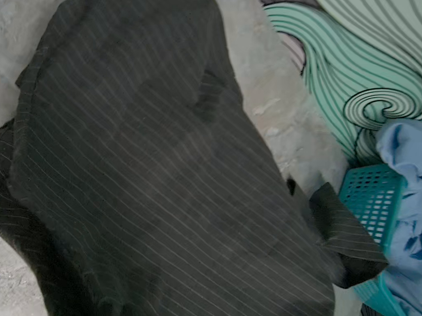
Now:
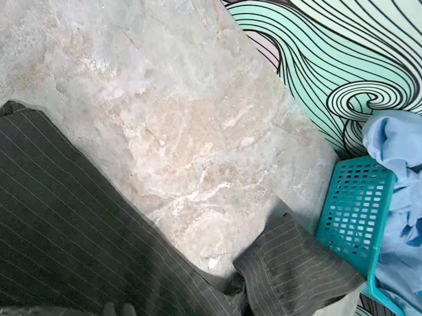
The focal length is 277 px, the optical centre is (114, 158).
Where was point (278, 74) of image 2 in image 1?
[301, 76]
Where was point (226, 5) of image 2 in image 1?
[263, 5]
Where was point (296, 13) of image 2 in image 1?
[325, 17]
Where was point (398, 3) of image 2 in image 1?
[420, 13]
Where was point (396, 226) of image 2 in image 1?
[401, 237]
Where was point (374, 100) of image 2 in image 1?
[389, 108]
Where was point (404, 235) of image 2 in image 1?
[408, 248]
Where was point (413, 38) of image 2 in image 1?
out of view
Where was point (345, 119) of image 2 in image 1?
[358, 127]
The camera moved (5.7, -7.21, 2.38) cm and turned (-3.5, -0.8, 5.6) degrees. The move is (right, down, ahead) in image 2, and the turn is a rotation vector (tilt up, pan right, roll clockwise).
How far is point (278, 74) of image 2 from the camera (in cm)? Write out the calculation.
In image 1: (301, 76)
Lens distortion: small, but non-square pixels can throw off triangulation
Depth ≈ 48.5 cm
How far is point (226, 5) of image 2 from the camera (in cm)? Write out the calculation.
In image 1: (263, 5)
Lens distortion: small, but non-square pixels can throw off triangulation
Depth ≈ 42.0 cm
